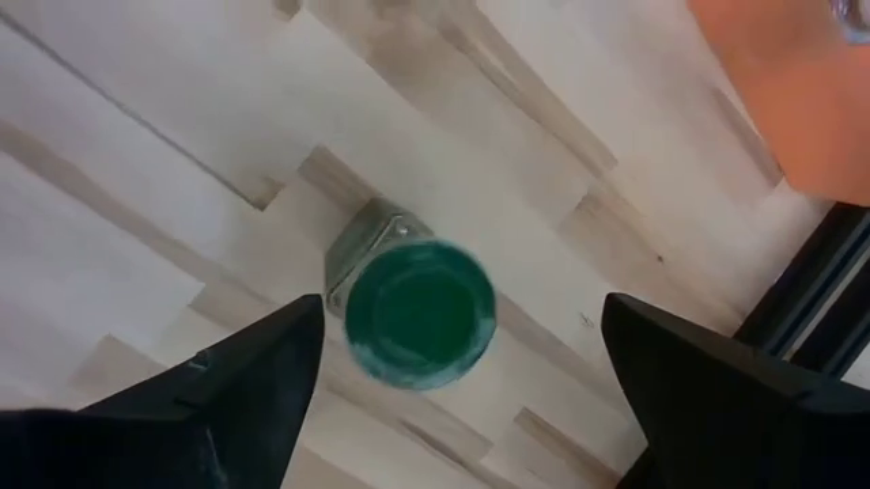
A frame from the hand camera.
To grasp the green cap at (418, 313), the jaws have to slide left.
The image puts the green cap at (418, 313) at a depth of 12.4 cm.
